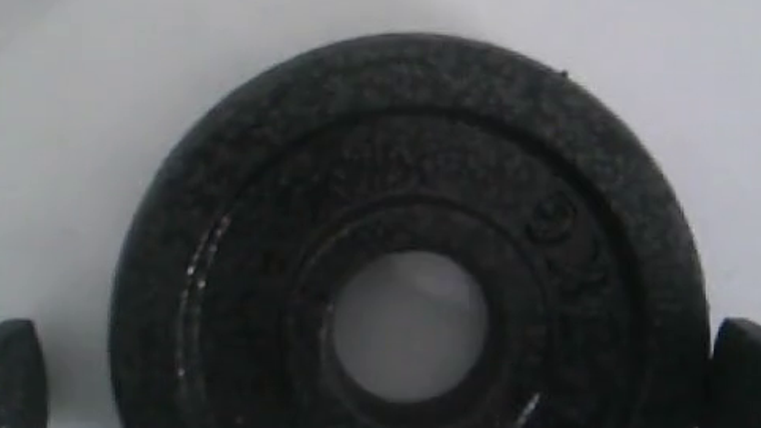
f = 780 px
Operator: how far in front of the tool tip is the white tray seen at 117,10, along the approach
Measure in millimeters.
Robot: 32mm
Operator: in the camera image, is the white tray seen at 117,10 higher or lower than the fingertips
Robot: higher
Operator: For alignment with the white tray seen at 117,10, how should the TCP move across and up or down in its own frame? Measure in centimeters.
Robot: 4.4cm to the left and 5.0cm up
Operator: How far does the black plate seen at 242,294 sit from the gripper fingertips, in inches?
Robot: 1.0in
